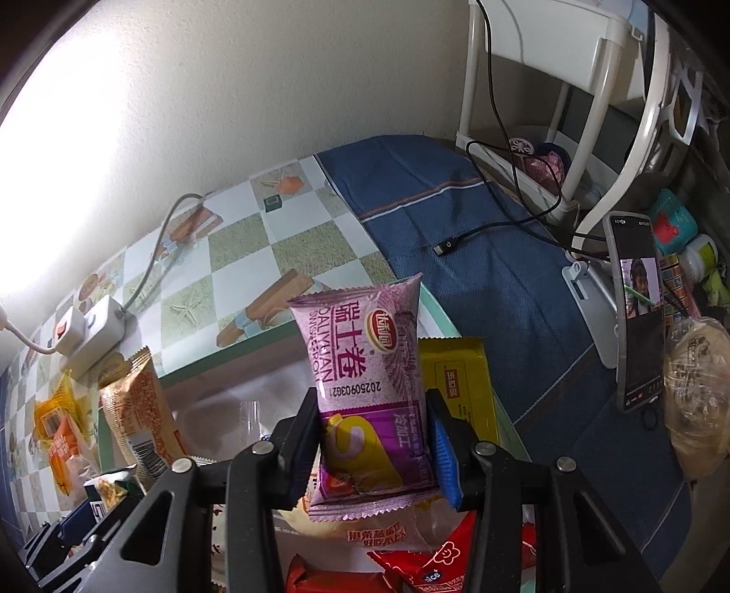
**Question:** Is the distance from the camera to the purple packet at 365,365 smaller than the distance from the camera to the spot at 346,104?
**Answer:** yep

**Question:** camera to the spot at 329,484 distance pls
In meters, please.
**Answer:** Close to 0.091 meters.

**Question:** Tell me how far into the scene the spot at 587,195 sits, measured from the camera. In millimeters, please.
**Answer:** Approximately 397 millimeters.

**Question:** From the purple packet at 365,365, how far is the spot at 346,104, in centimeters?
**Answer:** I get 35.9 centimeters.

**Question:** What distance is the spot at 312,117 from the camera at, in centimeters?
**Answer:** 28.6 centimeters, roughly.

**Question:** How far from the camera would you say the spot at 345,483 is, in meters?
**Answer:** Close to 0.090 meters.

